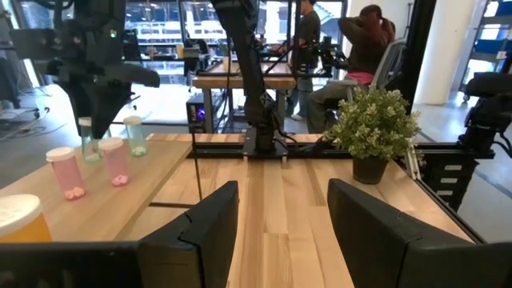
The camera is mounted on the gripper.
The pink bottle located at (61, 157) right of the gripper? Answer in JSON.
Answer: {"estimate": false}
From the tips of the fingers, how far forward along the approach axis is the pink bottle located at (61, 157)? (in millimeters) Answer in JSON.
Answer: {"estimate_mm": 170}
